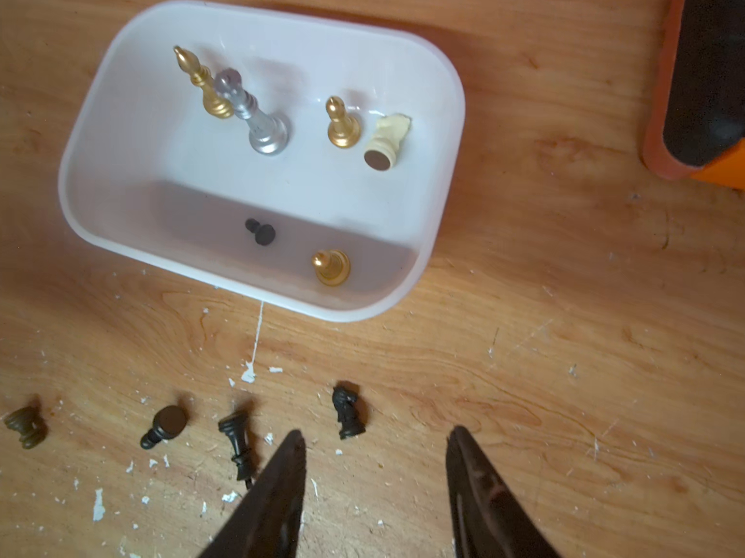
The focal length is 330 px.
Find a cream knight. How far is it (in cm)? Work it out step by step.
Location: (387, 141)
Endpoints: (375, 169), (397, 113)
Span in the image = √((397 − 375)² + (169 − 113)²) = 60 px
Real span ≈ 4.5 cm
Depth = focal length × real span / span in the image = 330 × 4.5 / 60 = 24.8 cm
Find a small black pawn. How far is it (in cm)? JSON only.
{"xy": [262, 232], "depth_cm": 24.3}
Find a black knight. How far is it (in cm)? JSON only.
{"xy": [349, 412], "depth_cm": 21.6}
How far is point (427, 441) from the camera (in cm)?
21.6
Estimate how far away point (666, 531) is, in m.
0.190
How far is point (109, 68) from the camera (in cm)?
22.6
